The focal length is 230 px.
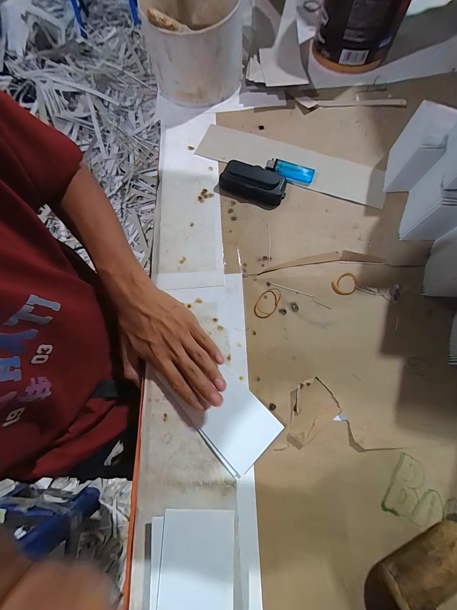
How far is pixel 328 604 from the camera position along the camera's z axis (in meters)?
0.244

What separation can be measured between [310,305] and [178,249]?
0.219m

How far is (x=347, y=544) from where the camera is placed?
0.850ft

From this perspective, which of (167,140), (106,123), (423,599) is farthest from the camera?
(106,123)

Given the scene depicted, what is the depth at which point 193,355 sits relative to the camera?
0.985 ft

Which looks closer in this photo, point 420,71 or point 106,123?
point 420,71

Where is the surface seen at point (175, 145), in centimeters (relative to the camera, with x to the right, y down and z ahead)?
(-9.6, -28.5, 41.6)

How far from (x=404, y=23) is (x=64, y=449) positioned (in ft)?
3.469

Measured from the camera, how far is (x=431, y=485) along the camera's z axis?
0.269m

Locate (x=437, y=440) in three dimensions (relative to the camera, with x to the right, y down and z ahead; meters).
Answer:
(0.252, 0.163, 0.279)

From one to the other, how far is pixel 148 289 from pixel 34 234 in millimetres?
133

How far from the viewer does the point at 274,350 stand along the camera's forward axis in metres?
0.320

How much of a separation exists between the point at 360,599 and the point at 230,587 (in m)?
0.141

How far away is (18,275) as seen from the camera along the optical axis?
20.9 cm

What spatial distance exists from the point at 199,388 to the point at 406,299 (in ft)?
1.037

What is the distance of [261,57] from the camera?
1.497 feet

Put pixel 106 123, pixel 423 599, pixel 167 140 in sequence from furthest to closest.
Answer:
pixel 106 123, pixel 167 140, pixel 423 599

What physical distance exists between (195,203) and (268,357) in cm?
27.4

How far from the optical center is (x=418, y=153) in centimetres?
32.5

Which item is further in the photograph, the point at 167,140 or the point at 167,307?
the point at 167,140

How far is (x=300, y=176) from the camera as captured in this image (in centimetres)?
39.0

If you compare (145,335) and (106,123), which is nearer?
(145,335)

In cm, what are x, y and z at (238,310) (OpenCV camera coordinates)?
(1.4, 0.8, 33.7)
